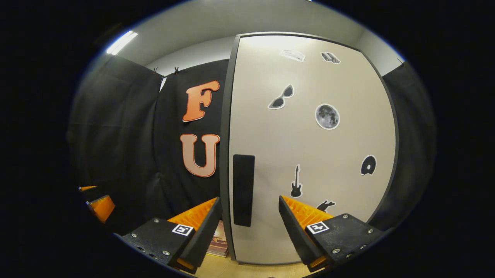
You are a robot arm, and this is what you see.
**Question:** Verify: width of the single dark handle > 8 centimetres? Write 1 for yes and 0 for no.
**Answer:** 0

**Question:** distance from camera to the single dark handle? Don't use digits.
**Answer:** nineteen centimetres

